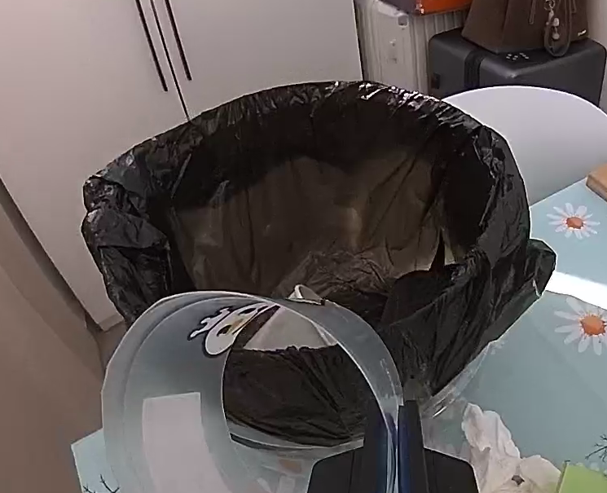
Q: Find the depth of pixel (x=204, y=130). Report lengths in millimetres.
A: 356 millimetres
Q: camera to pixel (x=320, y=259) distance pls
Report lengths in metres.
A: 0.442 metres
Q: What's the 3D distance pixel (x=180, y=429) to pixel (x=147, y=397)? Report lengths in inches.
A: 0.6 inches
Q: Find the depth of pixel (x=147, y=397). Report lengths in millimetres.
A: 156 millimetres
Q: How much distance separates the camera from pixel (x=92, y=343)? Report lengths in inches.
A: 54.7 inches
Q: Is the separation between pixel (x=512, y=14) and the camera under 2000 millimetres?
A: Yep
